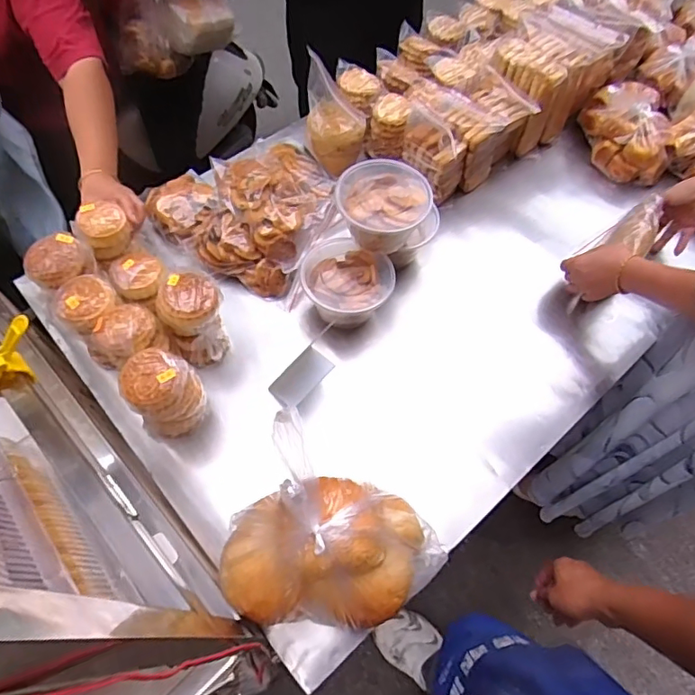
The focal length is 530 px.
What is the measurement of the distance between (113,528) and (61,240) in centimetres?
46.6

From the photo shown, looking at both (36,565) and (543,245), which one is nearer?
(36,565)

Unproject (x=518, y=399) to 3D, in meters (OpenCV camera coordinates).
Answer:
(0.285, 0.086, 0.881)

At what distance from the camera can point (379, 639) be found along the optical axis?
4.142 feet

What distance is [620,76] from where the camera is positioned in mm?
1060

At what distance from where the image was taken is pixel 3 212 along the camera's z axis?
133.3cm

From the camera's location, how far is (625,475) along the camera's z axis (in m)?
0.955

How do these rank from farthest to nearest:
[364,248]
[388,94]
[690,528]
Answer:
[690,528], [388,94], [364,248]

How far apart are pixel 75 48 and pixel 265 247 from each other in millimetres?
468

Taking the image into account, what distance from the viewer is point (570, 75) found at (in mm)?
947

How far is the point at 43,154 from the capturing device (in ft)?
3.553

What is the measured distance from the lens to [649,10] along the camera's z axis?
102.9 centimetres

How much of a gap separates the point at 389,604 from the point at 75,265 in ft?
2.001

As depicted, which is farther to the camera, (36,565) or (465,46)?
(465,46)

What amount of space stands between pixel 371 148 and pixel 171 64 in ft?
1.815

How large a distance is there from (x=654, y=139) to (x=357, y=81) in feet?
1.794

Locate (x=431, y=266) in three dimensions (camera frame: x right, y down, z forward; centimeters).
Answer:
(16.9, -16.4, 106.5)

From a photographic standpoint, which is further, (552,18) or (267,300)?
(552,18)

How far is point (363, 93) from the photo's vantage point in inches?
37.72

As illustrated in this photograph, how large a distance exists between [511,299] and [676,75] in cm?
57.6

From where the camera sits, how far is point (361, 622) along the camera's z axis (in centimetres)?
58.2

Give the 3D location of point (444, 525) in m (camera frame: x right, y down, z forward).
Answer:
(0.137, 0.252, 0.751)

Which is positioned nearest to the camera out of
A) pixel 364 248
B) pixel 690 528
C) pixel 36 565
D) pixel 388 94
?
pixel 36 565
